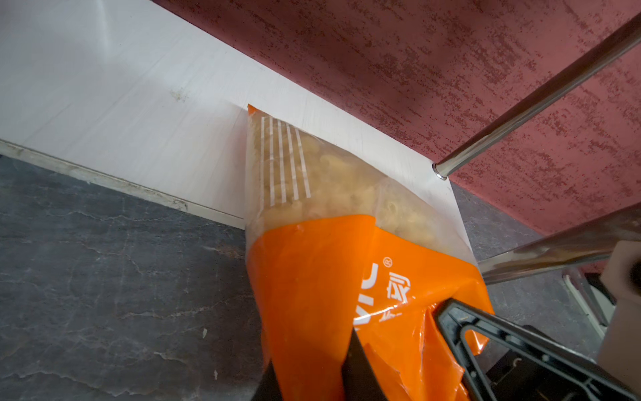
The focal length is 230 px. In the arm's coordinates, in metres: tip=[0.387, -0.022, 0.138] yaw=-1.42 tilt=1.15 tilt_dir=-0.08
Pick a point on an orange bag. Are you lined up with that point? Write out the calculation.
Orange bag: pixel (386, 243)
Where the gripper would land if it went straight down: (244, 352)
Gap right in the image: about 0.041 m
Gap up in the image: about 0.042 m
Image right, in the arm's axes = (cos(yaw), sin(yaw)) = (cos(-1.42), sin(-1.42)) = (0.150, -0.989)
Image up, in the arm's axes = (-sin(yaw), cos(yaw)) = (0.989, 0.150)
Move = gap right * image right + gap up * image up = 0.041 * (0.150, -0.989) + 0.042 * (0.989, 0.150) = (0.048, -0.034) m
Goal = tip + move = (0.387, -0.022) + (0.048, -0.034) = (0.435, -0.056) m
Length of the move = sqrt(0.048^2 + (-0.034)^2) = 0.059 m
Lined up (within 0.02 m)? 0.059 >= 0.02, so no
